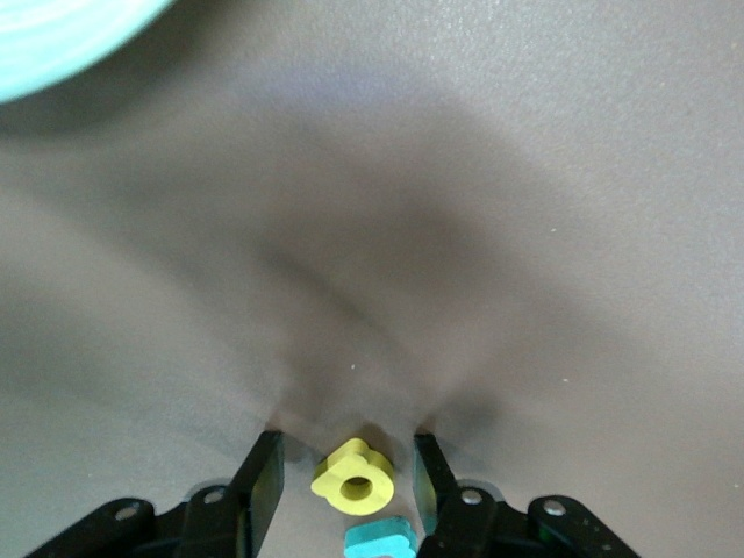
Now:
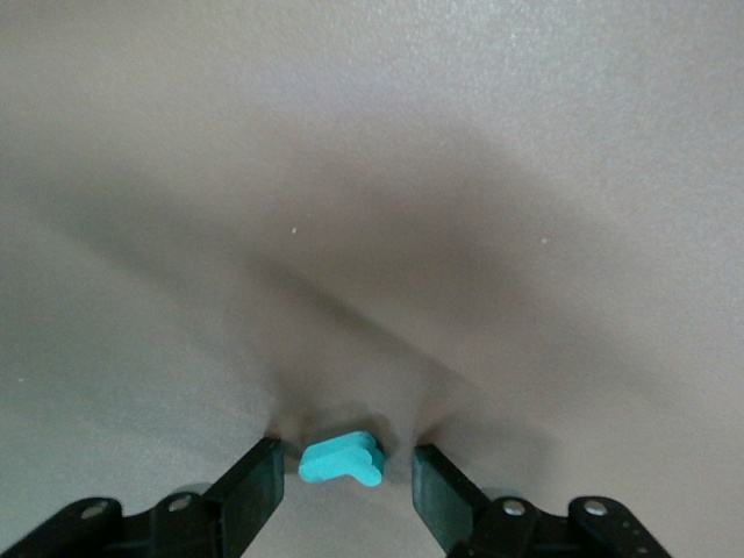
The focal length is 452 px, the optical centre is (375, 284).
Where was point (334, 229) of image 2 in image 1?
[390, 368]
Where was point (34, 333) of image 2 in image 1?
[108, 438]
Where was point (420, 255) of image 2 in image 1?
[462, 389]
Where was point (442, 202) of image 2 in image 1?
[484, 351]
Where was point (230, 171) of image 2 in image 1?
[302, 321]
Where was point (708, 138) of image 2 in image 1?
[704, 312]
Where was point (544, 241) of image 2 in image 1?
[566, 381]
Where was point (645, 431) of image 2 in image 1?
[636, 519]
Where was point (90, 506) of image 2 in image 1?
on the gripper
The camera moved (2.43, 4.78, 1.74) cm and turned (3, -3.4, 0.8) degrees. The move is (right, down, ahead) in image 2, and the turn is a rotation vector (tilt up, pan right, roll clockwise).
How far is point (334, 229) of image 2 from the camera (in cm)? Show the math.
In image 1: (390, 368)
Lens distortion: small
Corrected for the turn = (390, 368) rotated by (-3, 3.4, -0.8) degrees = (419, 393)
Parallax in y = 393 - 229 = 164 px
Pixels from centre = 393 - 284 = 109 px
Depth = (focal length × move down - pixels from centre × move ahead) / parallax = (452 × 4.78 - 109 × 1.74) / 164 = (2160.56 - 189.66) / 164 = 1970.9 / 164 = 12.0 cm
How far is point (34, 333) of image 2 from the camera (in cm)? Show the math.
In image 1: (108, 438)
Lens distortion: small
Corrected for the turn = (108, 438) rotated by (-3, 3.4, -0.8) degrees = (141, 463)
Parallax in y = 463 - 333 = 130 px
Pixels from centre = 463 - 284 = 179 px
Depth = (focal length × move down - pixels from centre × move ahead) / parallax = (452 × 4.78 - 179 × 1.74) / 130 = (2160.56 - 311.46) / 130 = 1849.1 / 130 = 14.2 cm
